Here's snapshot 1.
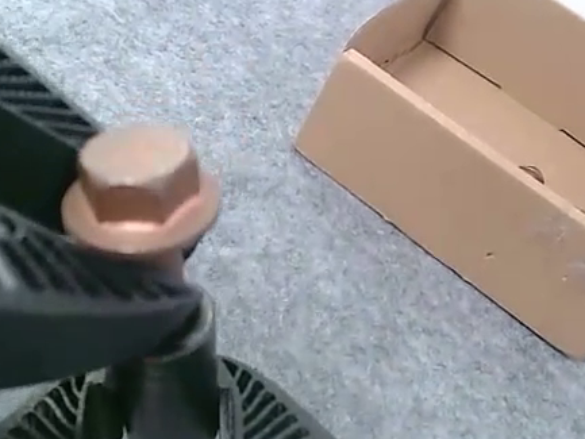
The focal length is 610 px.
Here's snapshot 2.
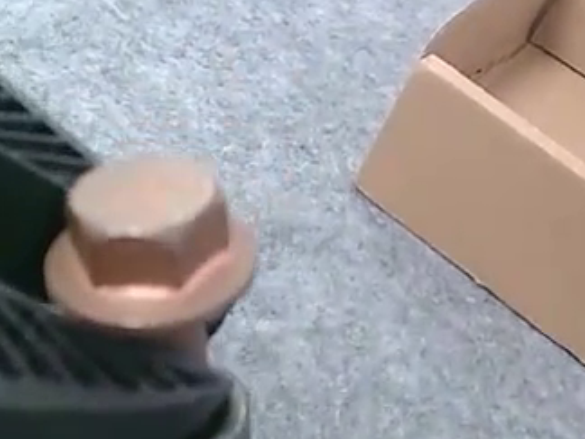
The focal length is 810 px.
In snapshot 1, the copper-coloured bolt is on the left.
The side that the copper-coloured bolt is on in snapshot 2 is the left.
